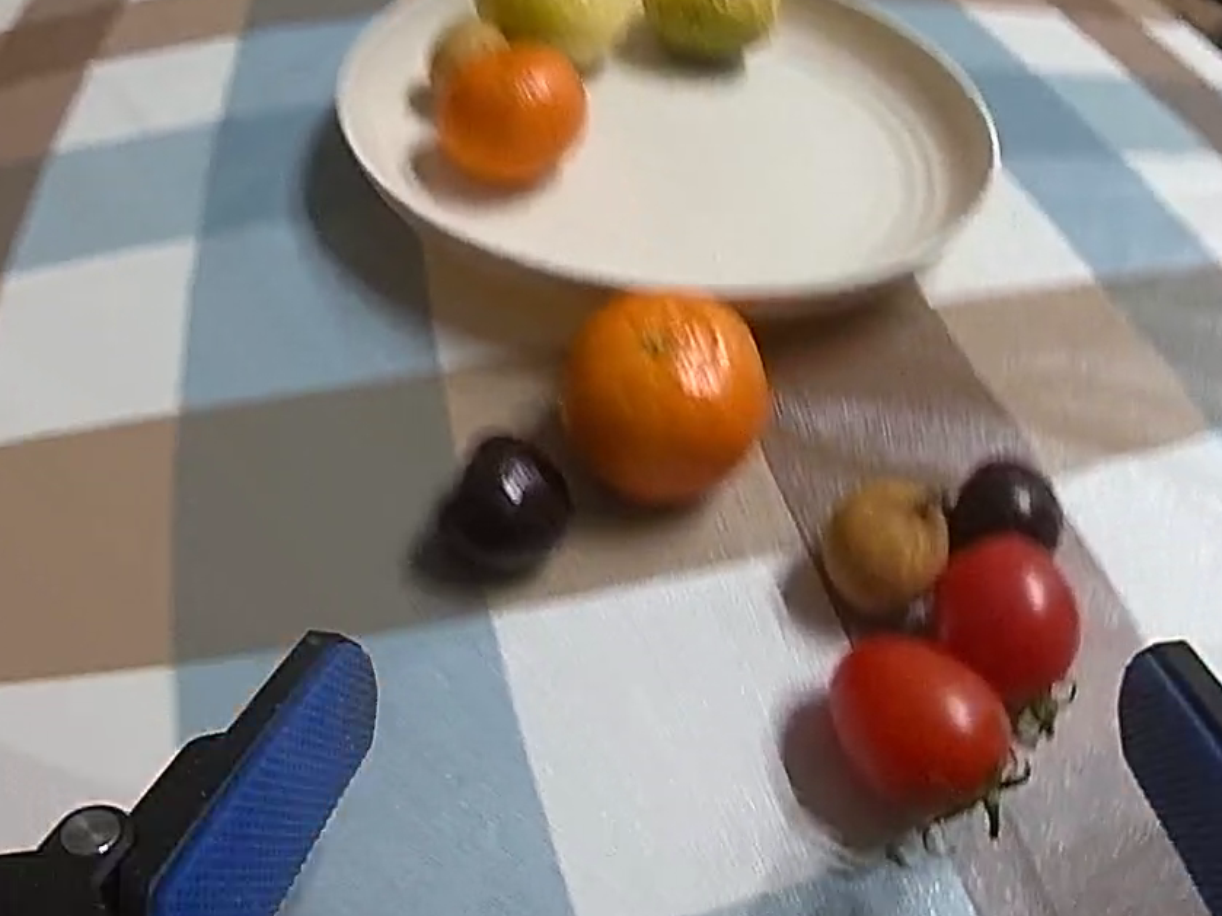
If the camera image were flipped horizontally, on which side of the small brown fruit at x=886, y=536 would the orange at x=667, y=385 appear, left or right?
right
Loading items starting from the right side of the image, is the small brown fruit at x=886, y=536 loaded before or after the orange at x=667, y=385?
before
